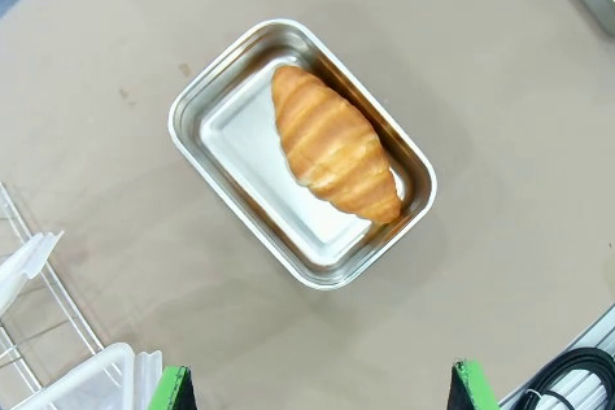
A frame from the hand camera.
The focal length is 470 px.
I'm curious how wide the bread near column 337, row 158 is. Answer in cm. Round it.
7 cm

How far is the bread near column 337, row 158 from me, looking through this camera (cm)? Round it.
34 cm

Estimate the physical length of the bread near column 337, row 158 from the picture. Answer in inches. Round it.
5 in

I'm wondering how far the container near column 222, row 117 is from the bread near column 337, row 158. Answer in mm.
110 mm

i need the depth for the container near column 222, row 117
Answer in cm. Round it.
38 cm

